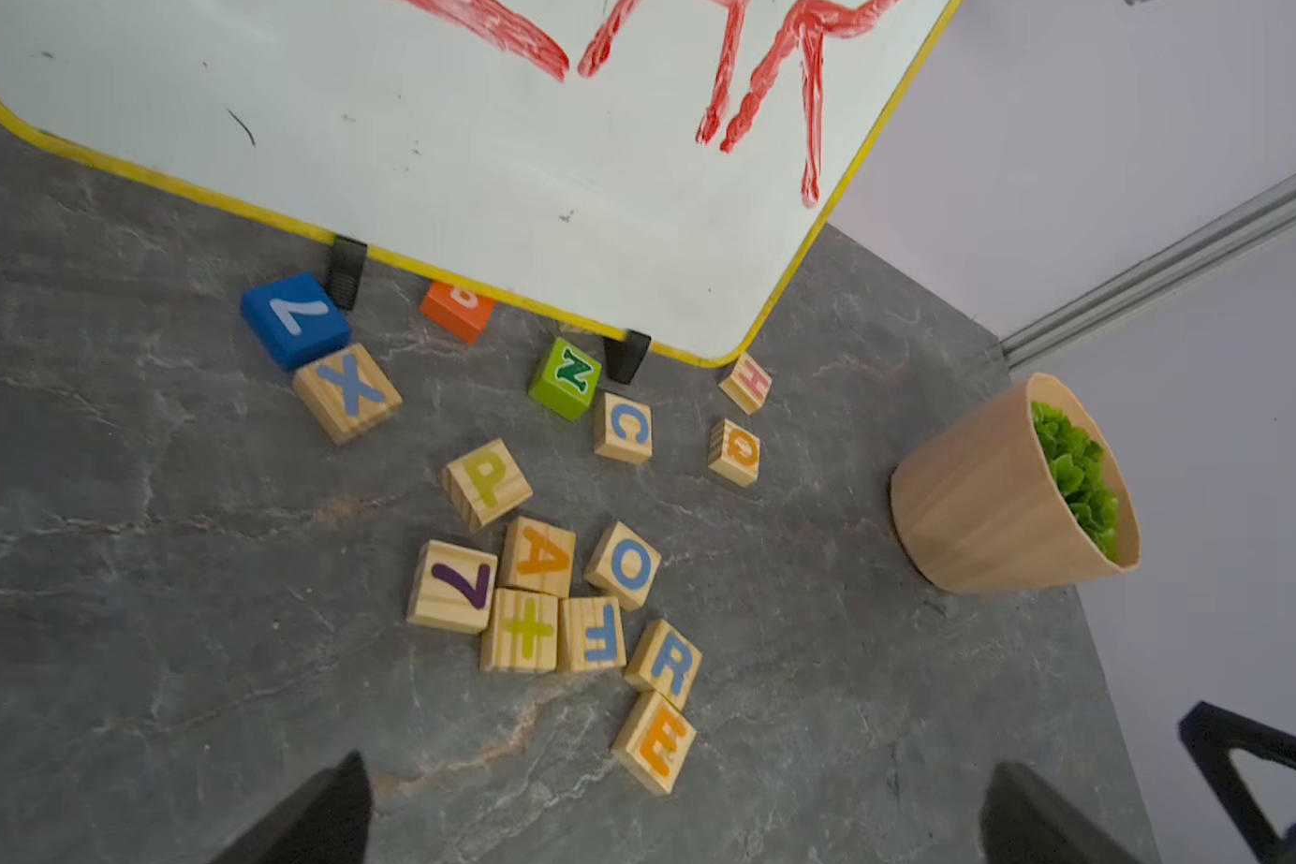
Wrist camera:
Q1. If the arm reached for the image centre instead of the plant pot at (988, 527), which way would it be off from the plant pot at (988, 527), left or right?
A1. left

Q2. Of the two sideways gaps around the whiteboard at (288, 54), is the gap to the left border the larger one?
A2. no

